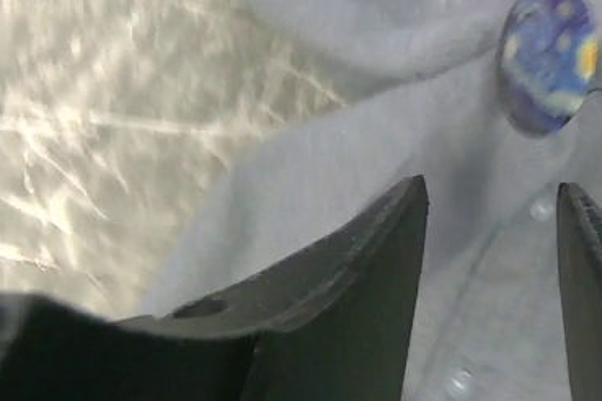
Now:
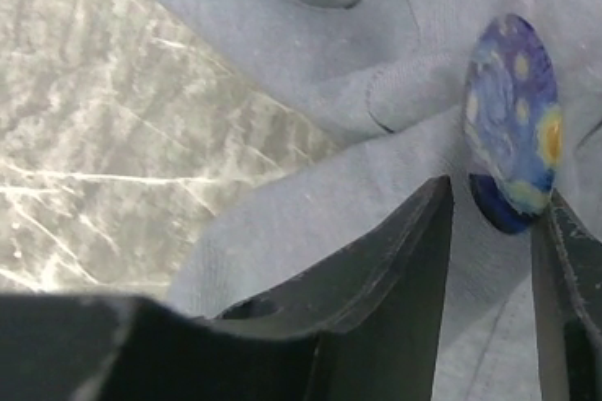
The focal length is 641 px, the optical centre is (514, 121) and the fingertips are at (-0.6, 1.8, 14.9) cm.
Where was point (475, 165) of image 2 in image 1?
[511, 90]
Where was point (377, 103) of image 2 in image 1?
[414, 53]
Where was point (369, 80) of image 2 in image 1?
[406, 36]
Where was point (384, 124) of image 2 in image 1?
[417, 71]
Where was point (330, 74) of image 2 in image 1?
[369, 30]
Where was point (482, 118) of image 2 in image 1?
[521, 53]
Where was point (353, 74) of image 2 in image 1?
[389, 32]
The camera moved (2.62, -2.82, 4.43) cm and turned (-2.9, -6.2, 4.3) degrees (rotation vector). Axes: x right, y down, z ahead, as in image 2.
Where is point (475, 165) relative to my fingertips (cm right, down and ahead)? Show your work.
Match in image 1: (511, 90)
Lens distortion: small
With the camera's turn undone = (511, 90) rotated by (2.9, 6.2, -4.3) degrees = (577, 55)
Shift in y = 55 - 165 = -110 px
Pixels from centre = 55 - 121 = -66 px
Depth = (focal length * move down - pixels from centre * move ahead) / shift = (641 * (-2.82) - (-66) * 4.43) / (-110) = (-1807.62 - (-292.38)) / (-110) = -1515.24 / (-110) = 13.8 cm
Right of the camera = (x - centre x) * depth / focal length = (475 - 514) * 13.8 / 641 = -0.8 cm
Down from the camera = (y - centre y) * depth / focal length = (165 - 121) * 13.8 / 641 = 0.9 cm
From the fingertips = (right, down, depth) - fingertips = (-0.8, 0.9, 13.8) - (-0.6, 1.8, 14.9) = (-0.2, -0.9, -1.1) cm
Between the fingers? maybe
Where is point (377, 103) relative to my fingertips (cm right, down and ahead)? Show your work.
Match in image 1: (414, 53)
Lens distortion: small
With the camera's turn undone = (414, 53) rotated by (2.9, 6.2, -4.3) degrees = (478, 26)
Shift in x = 478 - 377 = 101 px
Pixels from centre = 478 - 514 = -36 px
Depth = (focal length * move right - pixels from centre * move ahead) / shift = (641 * 2.62 - (-36) * 4.43) / 101 = (1679.42 - (-159.48)) / 101 = 1838.9 / 101 = 18.2 cm
Right of the camera = (x - centre x) * depth / focal length = (377 - 514) * 18.2 / 641 = -3.9 cm
Down from the camera = (y - centre y) * depth / focal length = (103 - 121) * 18.2 / 641 = -0.5 cm
From the fingertips = (right, down, depth) - fingertips = (-3.9, -0.5, 18.2) - (-0.6, 1.8, 14.9) = (-3.3, -2.3, 3.3) cm
Between the fingers? no
